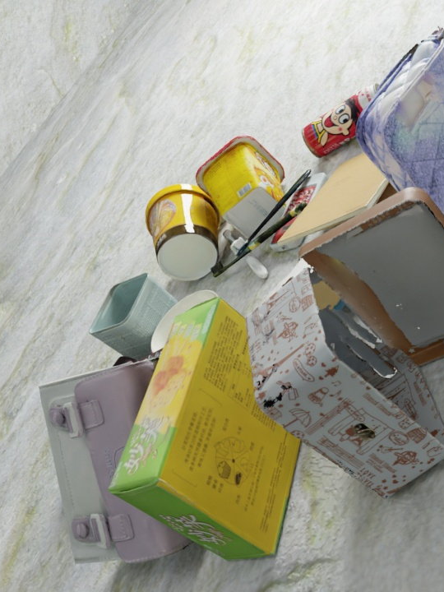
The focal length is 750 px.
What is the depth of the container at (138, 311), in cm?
105.1
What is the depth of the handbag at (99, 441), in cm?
79.6
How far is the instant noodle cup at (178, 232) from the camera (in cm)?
117.2
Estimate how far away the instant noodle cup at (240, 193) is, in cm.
113.7
